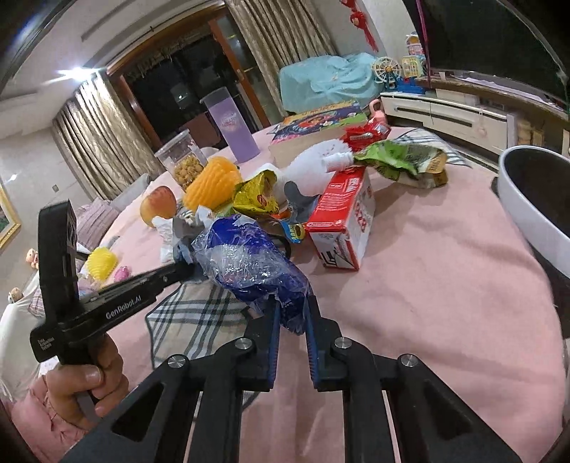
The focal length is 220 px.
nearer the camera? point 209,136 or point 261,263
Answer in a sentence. Depth-wise, of point 209,136 and point 261,263, the nearer is point 261,263.
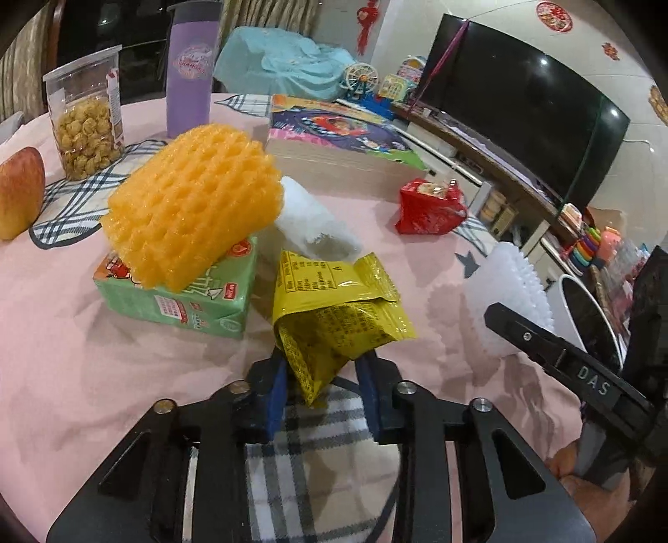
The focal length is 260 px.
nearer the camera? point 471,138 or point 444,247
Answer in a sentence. Depth-wise, of point 471,138 and point 444,247, the nearer is point 444,247.
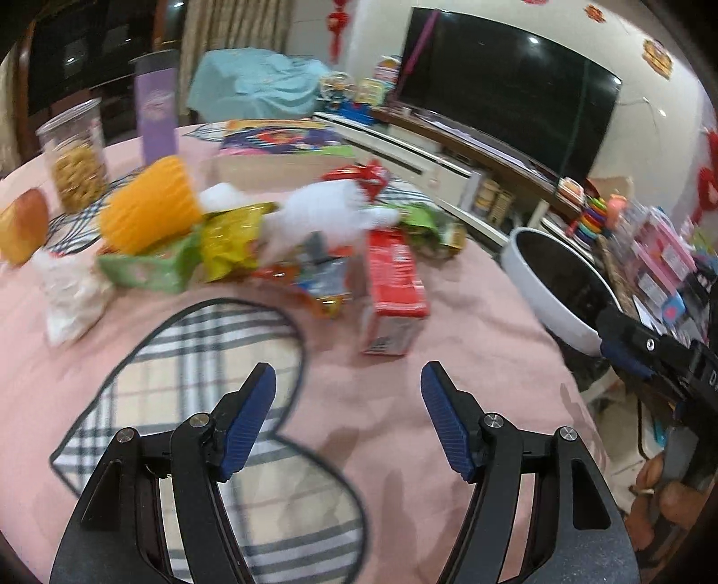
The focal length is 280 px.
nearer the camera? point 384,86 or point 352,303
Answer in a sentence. Depth-wise, of point 384,86 and point 352,303, the nearer is point 352,303.
